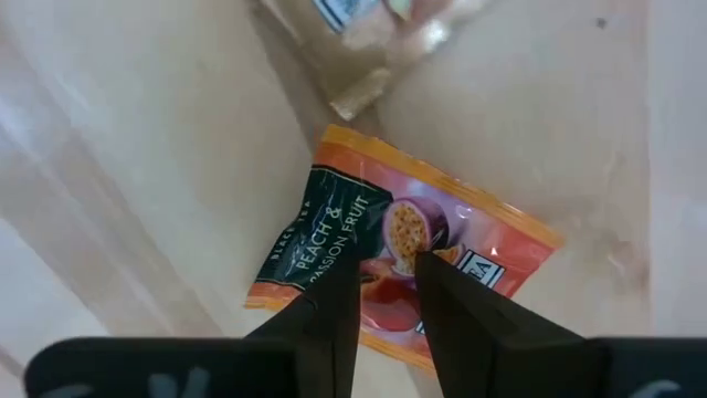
Pointing the fingers straight at the dark green label calls for a shift of 0.015 meters left and 0.016 meters up.
